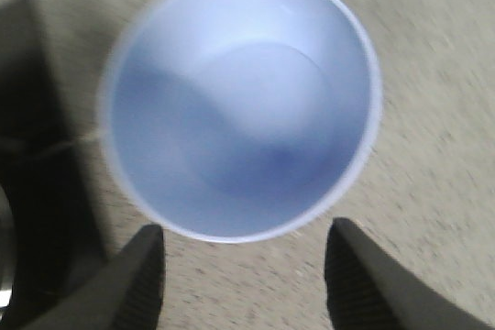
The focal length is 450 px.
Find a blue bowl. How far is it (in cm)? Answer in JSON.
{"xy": [241, 100], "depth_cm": 30.2}
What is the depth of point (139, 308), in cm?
9.0
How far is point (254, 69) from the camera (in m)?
0.301
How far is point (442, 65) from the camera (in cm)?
28.7
